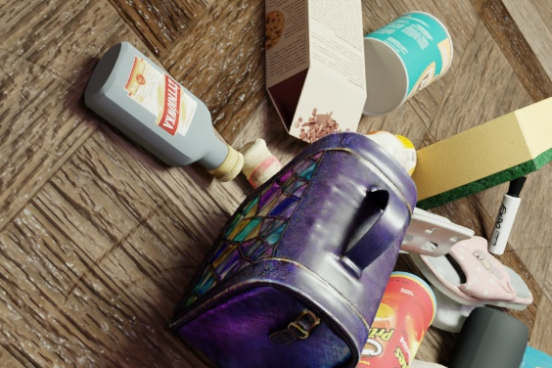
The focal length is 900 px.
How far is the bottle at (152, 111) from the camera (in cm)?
85.3
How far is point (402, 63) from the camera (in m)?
1.106
